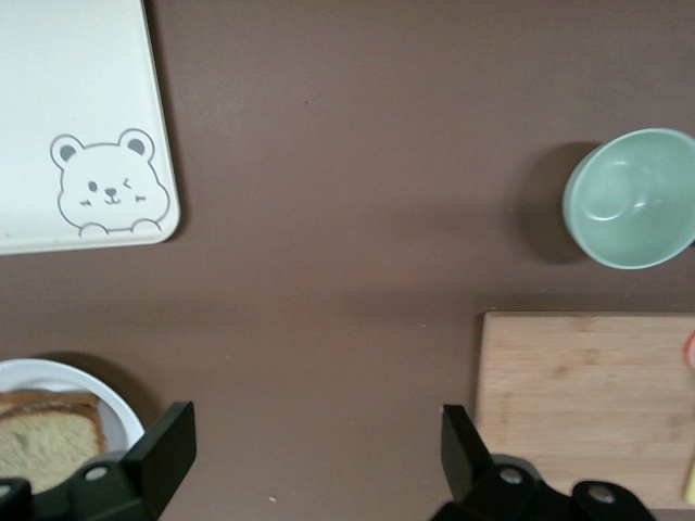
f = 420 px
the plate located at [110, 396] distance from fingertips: 388 mm
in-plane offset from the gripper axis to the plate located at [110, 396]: left 246 mm; down 118 mm
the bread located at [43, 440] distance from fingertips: 434 mm
